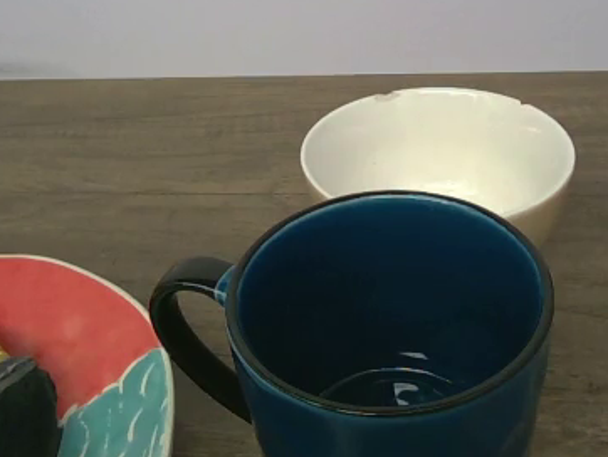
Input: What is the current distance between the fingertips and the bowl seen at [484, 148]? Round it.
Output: roughly 25 centimetres
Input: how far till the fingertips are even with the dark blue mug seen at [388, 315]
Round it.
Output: 12 centimetres in the pointing direction.
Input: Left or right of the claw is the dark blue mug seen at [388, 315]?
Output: Right!
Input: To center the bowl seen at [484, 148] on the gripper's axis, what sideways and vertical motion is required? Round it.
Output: It's 6 centimetres right and 6 centimetres down.
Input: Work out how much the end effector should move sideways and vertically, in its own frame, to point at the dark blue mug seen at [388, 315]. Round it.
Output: You'd move 1 centimetre right and 8 centimetres down.
